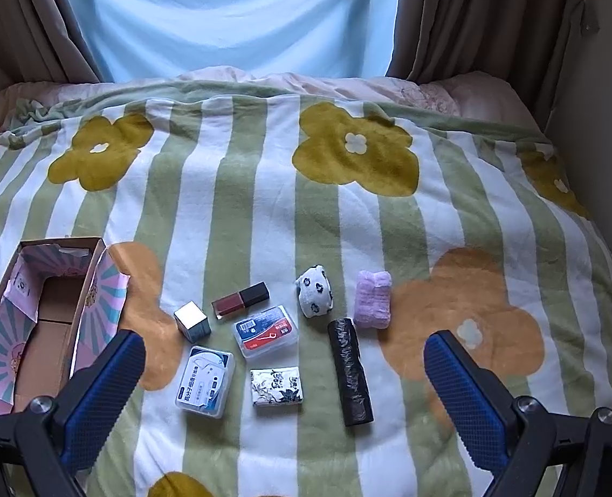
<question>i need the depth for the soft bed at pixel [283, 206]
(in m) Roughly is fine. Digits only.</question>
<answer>0.54</answer>
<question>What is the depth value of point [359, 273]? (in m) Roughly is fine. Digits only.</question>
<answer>0.46</answer>
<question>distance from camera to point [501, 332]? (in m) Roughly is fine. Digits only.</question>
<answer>0.44</answer>
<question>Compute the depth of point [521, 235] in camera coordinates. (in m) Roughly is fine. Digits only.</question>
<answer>0.48</answer>
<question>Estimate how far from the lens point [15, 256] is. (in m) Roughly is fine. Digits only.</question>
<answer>0.36</answer>
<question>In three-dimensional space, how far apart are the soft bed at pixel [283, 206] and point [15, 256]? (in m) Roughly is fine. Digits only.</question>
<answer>0.46</answer>
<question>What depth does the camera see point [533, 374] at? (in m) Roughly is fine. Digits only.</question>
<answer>0.39</answer>
